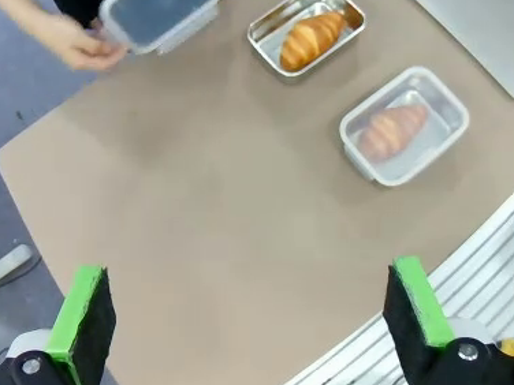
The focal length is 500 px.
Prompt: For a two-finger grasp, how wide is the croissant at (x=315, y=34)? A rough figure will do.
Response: About 7 cm

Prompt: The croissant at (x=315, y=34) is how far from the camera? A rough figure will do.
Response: About 81 cm

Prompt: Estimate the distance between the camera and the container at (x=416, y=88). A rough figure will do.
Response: About 79 cm

